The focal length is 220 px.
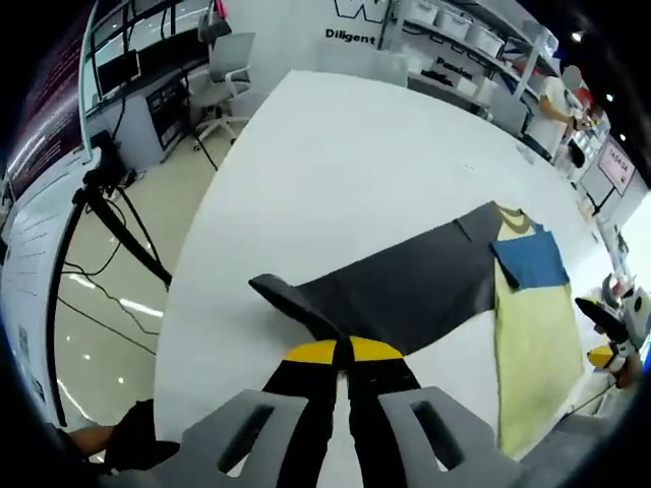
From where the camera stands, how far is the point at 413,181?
324mm

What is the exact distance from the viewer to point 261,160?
307mm

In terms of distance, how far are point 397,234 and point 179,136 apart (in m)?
2.18

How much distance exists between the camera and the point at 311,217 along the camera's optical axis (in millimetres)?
256

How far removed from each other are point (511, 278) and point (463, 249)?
0.342 ft

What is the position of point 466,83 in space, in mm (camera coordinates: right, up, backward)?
(1396, 1648, -1415)

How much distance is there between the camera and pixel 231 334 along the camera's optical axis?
0.565 feet

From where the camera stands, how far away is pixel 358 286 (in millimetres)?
215

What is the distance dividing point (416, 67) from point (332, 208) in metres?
2.02

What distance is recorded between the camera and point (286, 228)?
0.797ft

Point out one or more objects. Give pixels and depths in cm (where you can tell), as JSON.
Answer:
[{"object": "tripod", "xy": [97, 193]}, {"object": "blue sleeve", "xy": [529, 259]}, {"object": "white table", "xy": [336, 163], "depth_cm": 32.0}, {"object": "dark grey sleeve", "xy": [407, 285], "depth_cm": 22.1}, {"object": "office chair", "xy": [229, 71]}]

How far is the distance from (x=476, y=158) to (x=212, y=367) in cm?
66.1

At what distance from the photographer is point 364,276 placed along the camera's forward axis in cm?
22.2

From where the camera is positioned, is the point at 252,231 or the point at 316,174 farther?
the point at 316,174

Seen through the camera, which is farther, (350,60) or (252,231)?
(350,60)

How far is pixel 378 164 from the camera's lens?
0.33 m

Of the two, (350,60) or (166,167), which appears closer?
(350,60)

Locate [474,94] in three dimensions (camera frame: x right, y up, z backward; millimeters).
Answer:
(1528, 1593, -1480)
